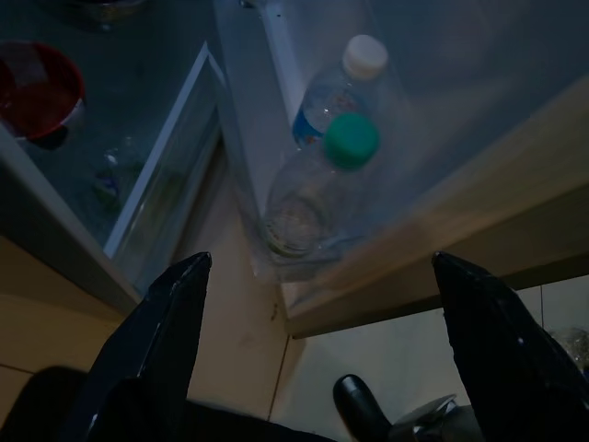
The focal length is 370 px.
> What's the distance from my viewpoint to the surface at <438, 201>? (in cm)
14 cm
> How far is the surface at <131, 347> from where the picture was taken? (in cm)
7 cm
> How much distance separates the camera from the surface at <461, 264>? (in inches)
4 in
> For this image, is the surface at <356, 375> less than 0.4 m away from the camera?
Nope
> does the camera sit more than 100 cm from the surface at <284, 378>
Nope
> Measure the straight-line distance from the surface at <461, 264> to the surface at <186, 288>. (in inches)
3 in
